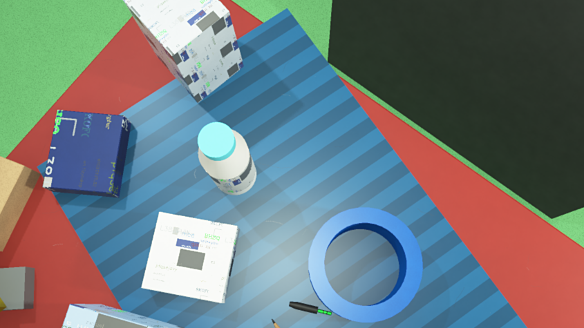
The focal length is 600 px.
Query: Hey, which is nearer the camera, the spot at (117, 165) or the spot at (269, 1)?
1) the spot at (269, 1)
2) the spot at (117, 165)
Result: 2
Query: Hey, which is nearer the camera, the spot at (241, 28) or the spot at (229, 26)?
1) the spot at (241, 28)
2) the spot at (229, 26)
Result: 2
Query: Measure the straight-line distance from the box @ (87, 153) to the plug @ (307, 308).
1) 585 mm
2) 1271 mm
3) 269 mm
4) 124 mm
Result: 3
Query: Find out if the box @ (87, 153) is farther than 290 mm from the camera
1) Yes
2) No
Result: 1
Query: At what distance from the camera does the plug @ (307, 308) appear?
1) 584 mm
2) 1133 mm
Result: 1
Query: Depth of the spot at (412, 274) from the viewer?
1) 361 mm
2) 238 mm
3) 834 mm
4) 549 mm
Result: 4
